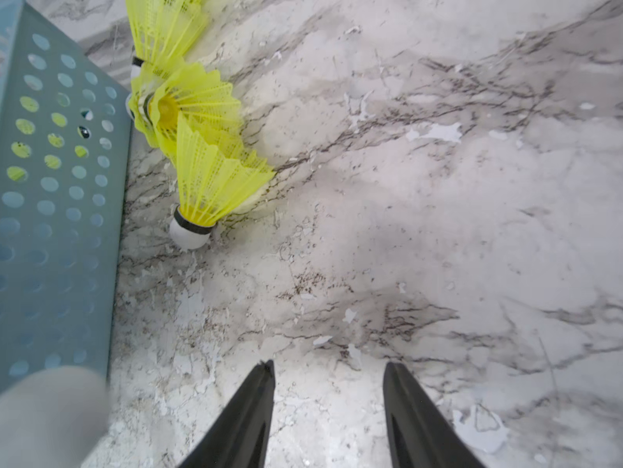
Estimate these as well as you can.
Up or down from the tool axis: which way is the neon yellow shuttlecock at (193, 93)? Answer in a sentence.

To aim directly at the neon yellow shuttlecock at (193, 93), the end effector must shift, in its own frame, up.

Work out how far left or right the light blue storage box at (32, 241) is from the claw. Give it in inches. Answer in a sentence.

Seen from the wrist camera, the light blue storage box at (32, 241) is offset from the fingertips by 6.7 inches to the left.

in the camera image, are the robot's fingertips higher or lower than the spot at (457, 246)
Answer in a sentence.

The robot's fingertips are lower in the camera image.

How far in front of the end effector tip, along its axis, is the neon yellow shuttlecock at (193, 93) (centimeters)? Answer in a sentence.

Only counting the approach direction, the neon yellow shuttlecock at (193, 93) is forward of the fingertip plane by 13.0 centimeters.

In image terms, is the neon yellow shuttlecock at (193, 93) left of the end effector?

yes

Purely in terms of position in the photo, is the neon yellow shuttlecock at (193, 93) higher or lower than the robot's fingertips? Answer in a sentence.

In the photo, the neon yellow shuttlecock at (193, 93) appears higher than the robot's fingertips.

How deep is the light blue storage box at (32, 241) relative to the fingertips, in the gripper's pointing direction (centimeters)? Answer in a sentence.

In the gripper's forward direction, the gap from the tips to the light blue storage box at (32, 241) measures 7.1 centimeters.

